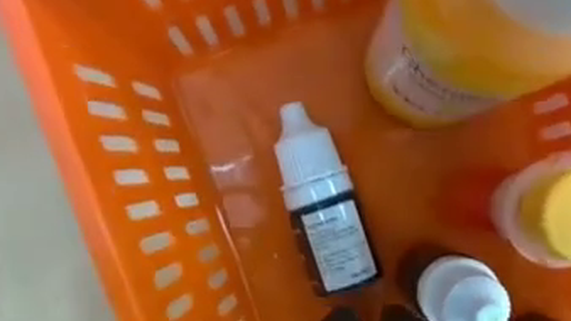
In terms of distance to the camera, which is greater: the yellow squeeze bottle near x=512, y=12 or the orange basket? The orange basket
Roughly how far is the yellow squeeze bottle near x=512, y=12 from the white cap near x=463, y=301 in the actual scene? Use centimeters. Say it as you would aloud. Six centimetres
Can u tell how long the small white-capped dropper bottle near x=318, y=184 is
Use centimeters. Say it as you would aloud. Five centimetres
